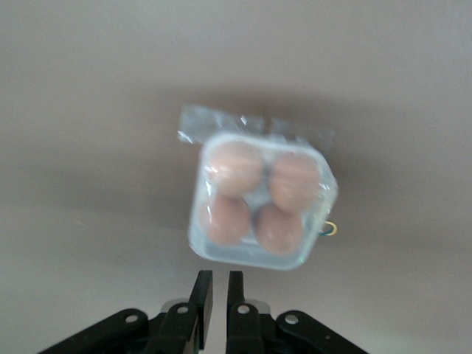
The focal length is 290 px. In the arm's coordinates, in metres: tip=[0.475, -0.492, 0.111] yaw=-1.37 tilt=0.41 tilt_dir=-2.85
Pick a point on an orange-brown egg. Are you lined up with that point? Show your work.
Orange-brown egg: pixel (225, 217)
Going straight down, the gripper lands at: (221, 221)
Offset right in the image ≈ 0.003 m
Offset up in the image ≈ 0.001 m
Image right, in the arm's axes = (cos(yaw), sin(yaw)) = (cos(-1.37), sin(-1.37)) = (0.199, -0.980)
Image up, in the arm's axes = (-sin(yaw), cos(yaw)) = (0.980, 0.199)
Move = offset right × image right + offset up × image up = 0.003 × (0.199, -0.980) + 0.001 × (0.980, 0.199) = (0.002, -0.003) m
Goal = tip + move = (0.475, -0.492) + (0.002, -0.003) = (0.477, -0.495) m
Distance to move = √(0.002² + (-0.003)²) = 0.004 m
Lined up (within 0.02 m)? 0.004 < 0.02, so yes
